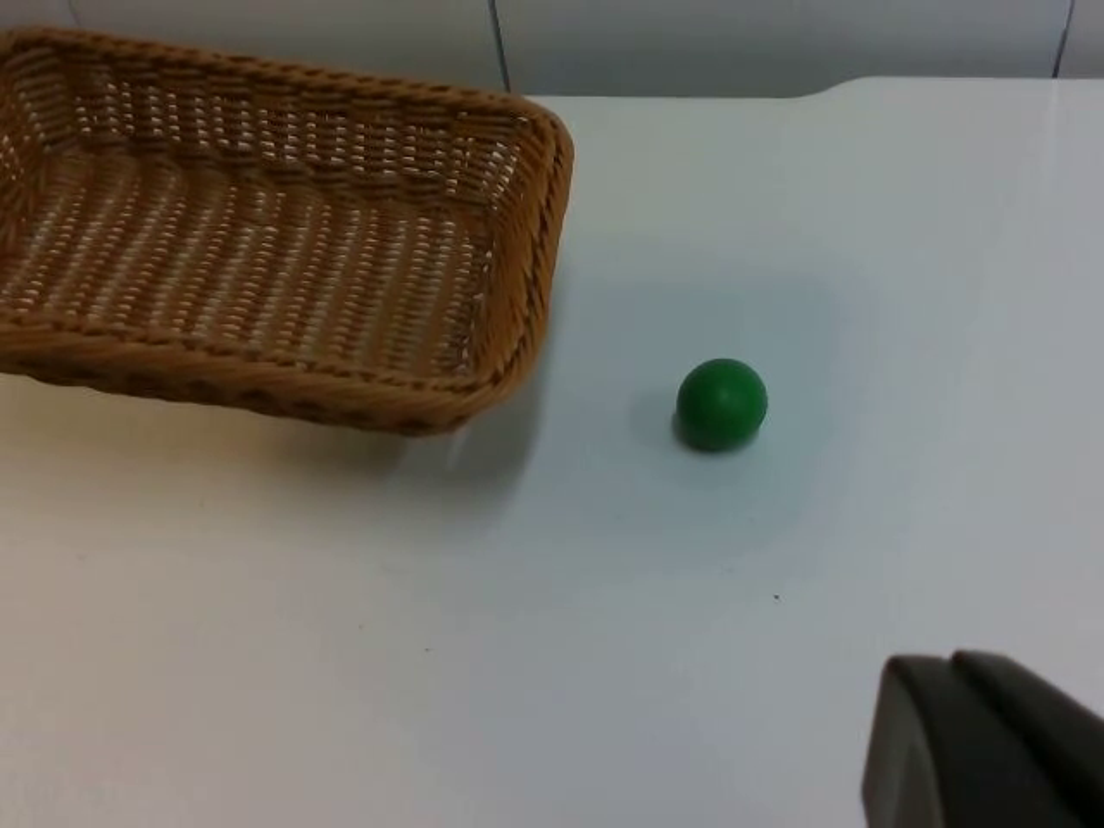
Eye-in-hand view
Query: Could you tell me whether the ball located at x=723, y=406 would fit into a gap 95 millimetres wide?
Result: Yes.
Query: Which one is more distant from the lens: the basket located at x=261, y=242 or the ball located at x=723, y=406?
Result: basket
